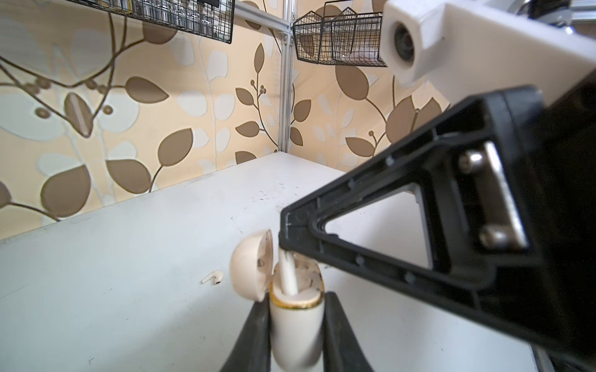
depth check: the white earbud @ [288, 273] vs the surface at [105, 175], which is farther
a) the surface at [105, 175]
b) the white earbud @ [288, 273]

a

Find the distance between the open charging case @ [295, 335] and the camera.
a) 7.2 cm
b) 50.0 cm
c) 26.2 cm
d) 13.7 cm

a

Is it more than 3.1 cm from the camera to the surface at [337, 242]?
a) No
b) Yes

b

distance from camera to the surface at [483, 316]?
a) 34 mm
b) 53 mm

b

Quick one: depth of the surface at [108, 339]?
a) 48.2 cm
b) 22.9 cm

b

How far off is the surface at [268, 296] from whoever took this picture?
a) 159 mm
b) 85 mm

b

